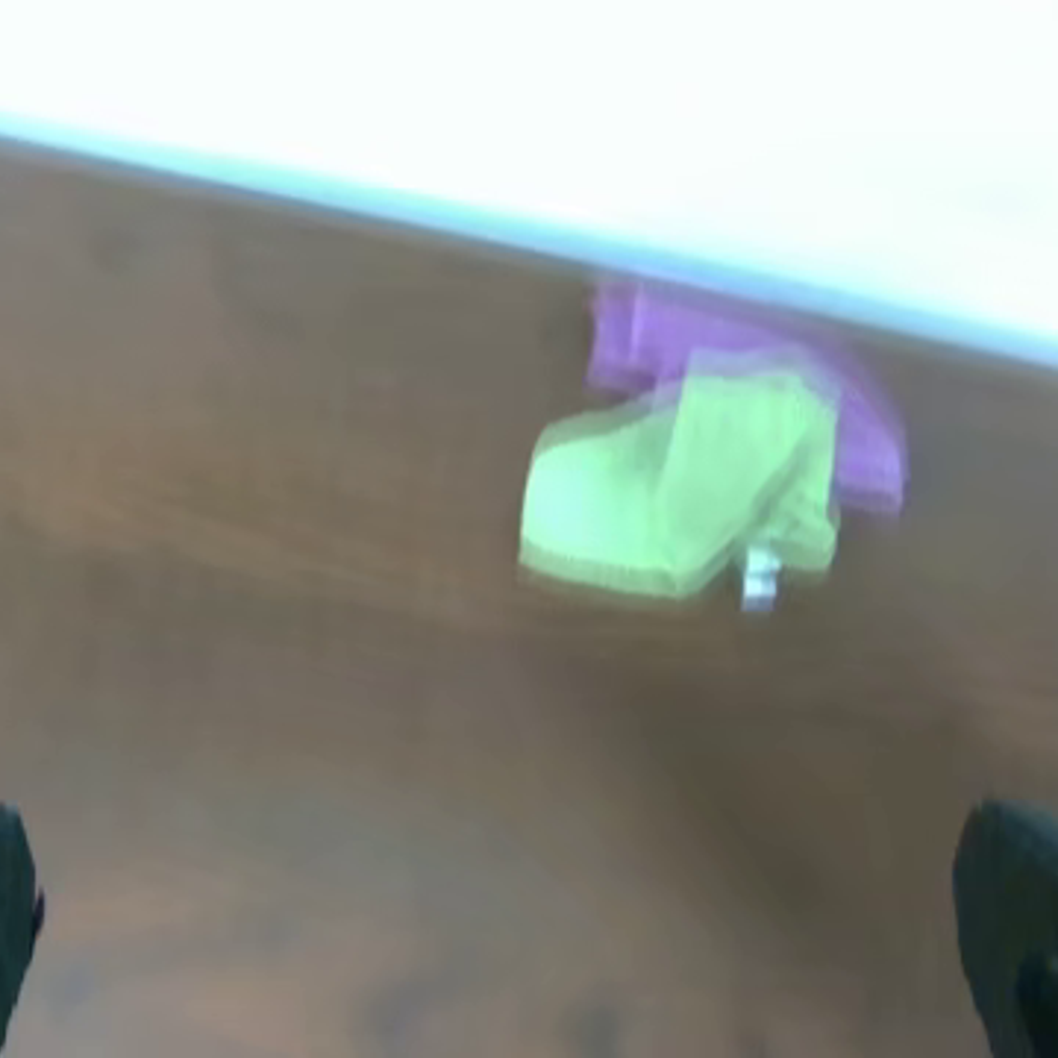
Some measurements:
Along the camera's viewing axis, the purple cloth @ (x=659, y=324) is 25.5 in out.
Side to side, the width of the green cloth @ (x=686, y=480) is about 4.7 in.
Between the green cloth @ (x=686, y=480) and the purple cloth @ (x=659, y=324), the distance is 5.3 in.
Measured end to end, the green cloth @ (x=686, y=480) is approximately 7.5 in.
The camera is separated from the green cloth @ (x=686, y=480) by 22.4 in.
